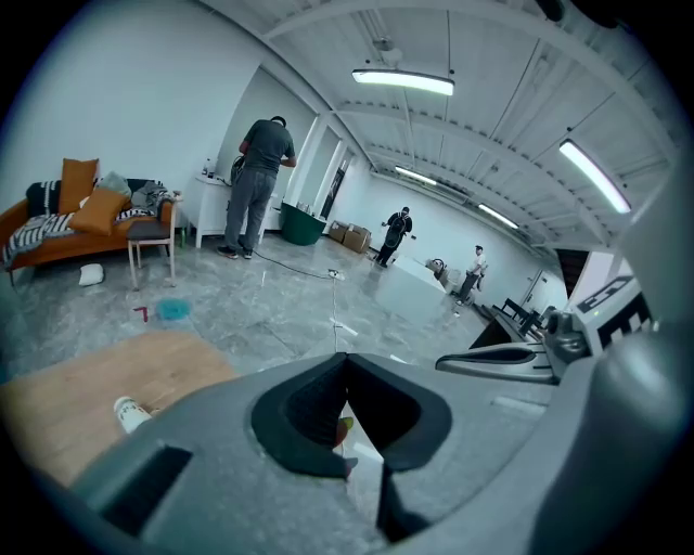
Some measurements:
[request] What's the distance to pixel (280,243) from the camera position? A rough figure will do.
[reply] Roughly 271 cm.
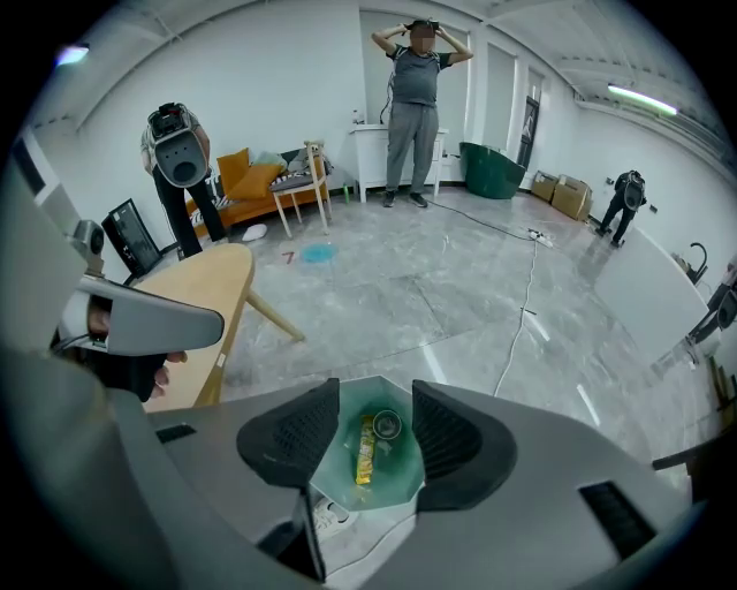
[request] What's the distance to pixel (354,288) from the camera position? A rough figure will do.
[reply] Roughly 87 cm.
